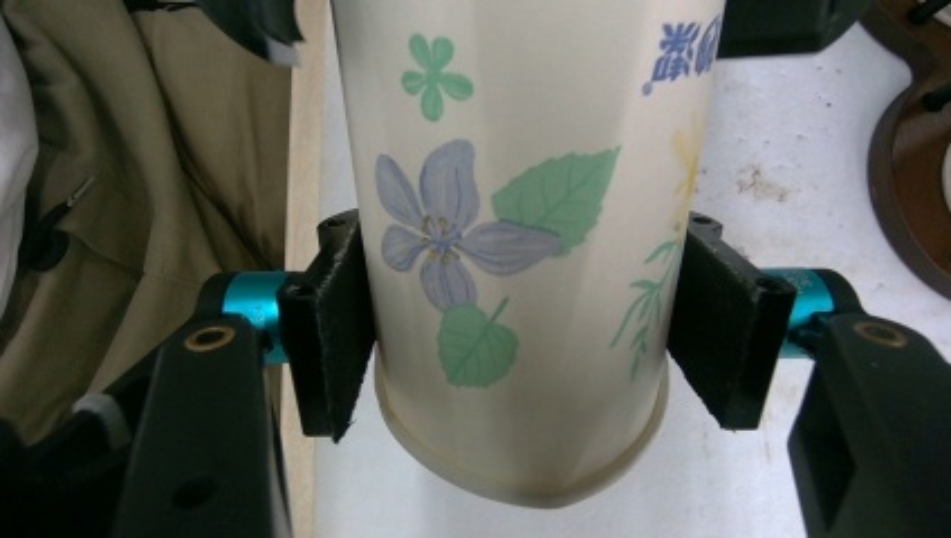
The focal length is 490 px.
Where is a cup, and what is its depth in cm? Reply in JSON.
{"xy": [525, 101], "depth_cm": 6.1}
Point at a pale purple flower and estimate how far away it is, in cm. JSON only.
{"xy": [503, 245], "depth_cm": 7.0}
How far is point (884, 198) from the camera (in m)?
0.19
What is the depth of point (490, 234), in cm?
7.0
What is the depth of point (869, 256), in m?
0.19
